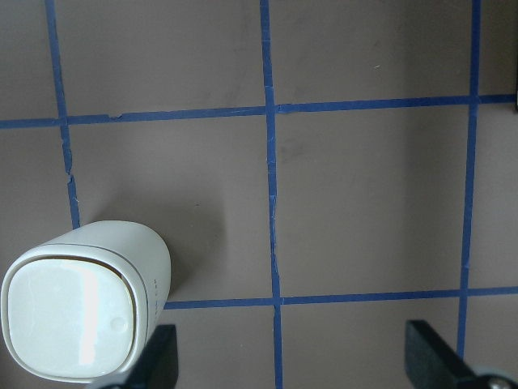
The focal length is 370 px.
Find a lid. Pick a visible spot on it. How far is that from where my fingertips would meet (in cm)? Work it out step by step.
Where the fingertips would meet: pixel (289, 332), depth ≈ 16.0 cm
Lid: pixel (70, 307), depth ≈ 33.3 cm
Ahead = object depth − fingertip depth = 33.3 − 16.0 = 17.3 cm
Right of the fingertips ≈ -18.3 cm
Down from the fingertips ≈ 4.3 cm
Distance = √(ahead² + right² + down²) = √(17.3² + (-18.3)² + 4.3²) = 25.5 cm
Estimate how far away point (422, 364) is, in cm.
13.0
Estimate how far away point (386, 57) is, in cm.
42.4
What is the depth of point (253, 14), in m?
0.416
